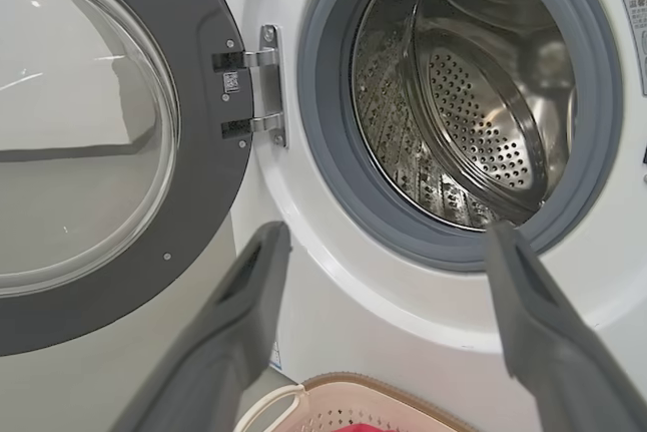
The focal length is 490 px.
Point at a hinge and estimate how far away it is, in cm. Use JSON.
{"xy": [262, 60], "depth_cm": 55.4}
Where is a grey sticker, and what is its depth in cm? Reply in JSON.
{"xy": [645, 0], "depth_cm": 33.1}
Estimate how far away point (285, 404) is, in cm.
58.2
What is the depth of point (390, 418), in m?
0.586
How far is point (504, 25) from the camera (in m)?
0.759
